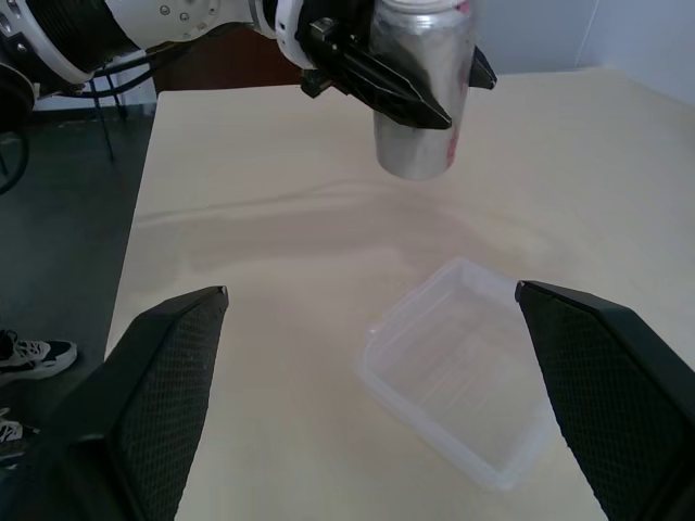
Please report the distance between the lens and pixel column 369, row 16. around 21.3 centimetres
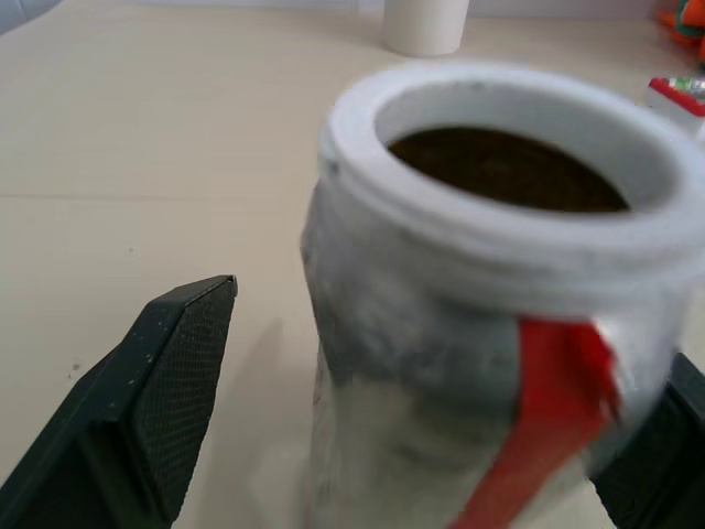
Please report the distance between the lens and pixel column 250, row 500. around 9.1 centimetres
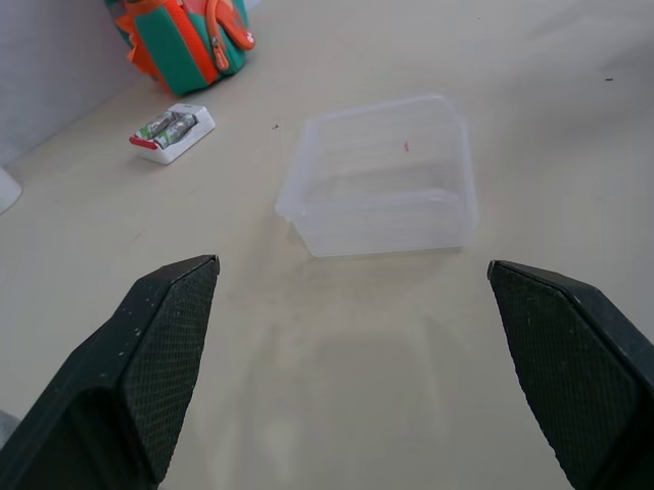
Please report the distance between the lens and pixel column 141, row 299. around 7.1 centimetres
